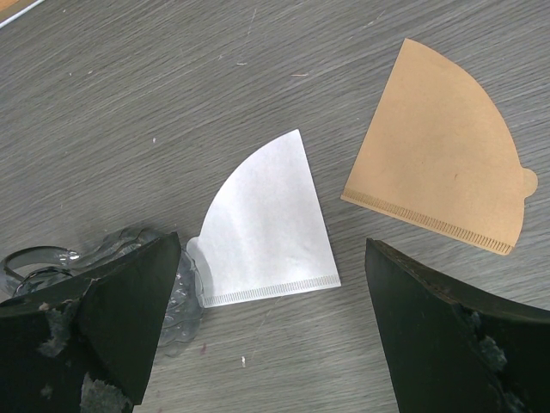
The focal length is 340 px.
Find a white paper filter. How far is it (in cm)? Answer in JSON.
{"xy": [262, 245], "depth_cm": 25.8}
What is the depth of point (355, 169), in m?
0.24
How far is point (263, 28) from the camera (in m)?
0.26
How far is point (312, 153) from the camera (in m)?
0.25
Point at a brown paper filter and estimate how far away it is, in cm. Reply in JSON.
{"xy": [438, 168], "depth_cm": 22.6}
